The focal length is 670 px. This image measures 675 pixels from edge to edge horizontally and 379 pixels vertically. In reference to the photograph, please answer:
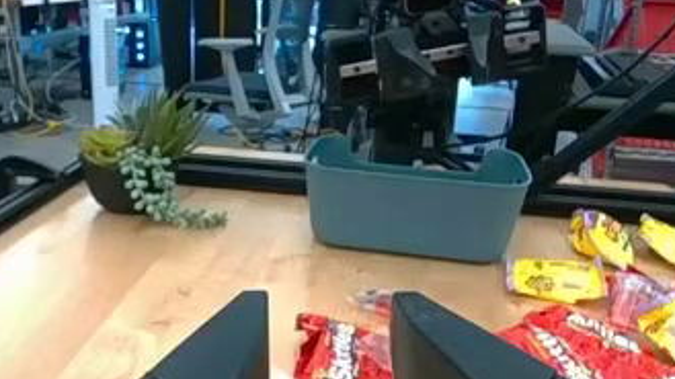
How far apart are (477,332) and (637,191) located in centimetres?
78.4

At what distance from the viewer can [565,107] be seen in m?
1.131

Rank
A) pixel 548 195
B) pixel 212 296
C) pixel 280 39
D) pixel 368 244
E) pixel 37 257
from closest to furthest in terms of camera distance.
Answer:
pixel 212 296 < pixel 37 257 < pixel 368 244 < pixel 548 195 < pixel 280 39

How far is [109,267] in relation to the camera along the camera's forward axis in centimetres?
55.1

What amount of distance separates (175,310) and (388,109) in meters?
0.350

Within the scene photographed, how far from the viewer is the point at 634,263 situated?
0.632 metres

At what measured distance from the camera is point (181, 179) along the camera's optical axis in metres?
0.782

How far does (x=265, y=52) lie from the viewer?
333.9cm

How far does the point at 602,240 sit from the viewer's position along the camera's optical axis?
64.2cm

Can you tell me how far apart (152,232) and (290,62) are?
113.38 inches

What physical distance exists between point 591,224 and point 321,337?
1.143 ft

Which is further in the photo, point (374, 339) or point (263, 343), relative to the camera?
point (374, 339)

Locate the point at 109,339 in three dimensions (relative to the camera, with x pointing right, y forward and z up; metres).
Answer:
(-0.157, 0.443, -0.103)

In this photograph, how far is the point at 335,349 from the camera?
0.427 m

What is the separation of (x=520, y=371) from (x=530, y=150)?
1059 mm

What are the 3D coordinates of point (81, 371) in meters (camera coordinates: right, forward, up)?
(-0.162, 0.403, -0.115)

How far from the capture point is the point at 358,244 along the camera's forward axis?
2.032 ft

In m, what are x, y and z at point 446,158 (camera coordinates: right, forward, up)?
(0.119, 0.753, 0.034)

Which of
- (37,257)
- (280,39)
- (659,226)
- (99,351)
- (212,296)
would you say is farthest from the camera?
(280,39)

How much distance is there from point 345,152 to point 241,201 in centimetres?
12.8

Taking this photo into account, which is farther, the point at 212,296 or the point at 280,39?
the point at 280,39

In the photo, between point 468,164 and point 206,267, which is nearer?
point 206,267

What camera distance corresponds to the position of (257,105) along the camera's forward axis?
3.421 m
